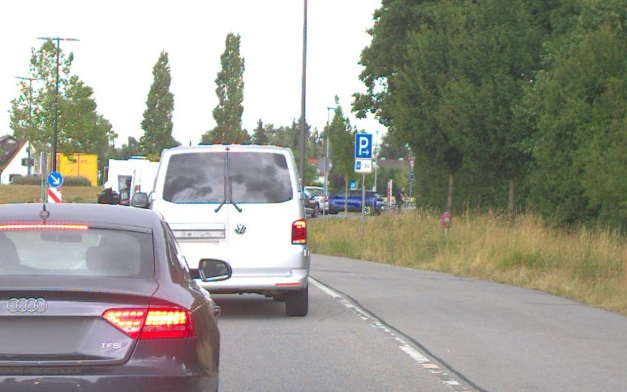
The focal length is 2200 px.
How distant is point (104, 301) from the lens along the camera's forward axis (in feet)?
33.7

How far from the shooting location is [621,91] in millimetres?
51555

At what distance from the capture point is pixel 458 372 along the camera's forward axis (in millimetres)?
18118

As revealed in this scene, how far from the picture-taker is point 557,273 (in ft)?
128

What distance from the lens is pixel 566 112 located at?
51.3m

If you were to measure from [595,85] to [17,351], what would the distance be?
1646 inches

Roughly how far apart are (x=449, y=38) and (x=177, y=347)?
184 feet

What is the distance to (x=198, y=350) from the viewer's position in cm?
1036

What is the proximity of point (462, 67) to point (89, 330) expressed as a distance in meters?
56.3

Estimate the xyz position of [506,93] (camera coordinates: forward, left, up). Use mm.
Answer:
(59267, -5153, 2714)

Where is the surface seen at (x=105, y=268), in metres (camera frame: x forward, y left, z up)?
(10.58, 1.00, -0.34)

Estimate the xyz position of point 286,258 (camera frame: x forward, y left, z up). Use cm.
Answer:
(2448, 30, -69)

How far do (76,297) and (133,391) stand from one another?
50cm

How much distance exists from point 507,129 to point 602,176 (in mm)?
12968

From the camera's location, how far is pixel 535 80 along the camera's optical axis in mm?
59575

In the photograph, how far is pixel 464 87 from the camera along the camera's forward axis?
65349mm

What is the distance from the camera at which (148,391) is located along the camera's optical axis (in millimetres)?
10145
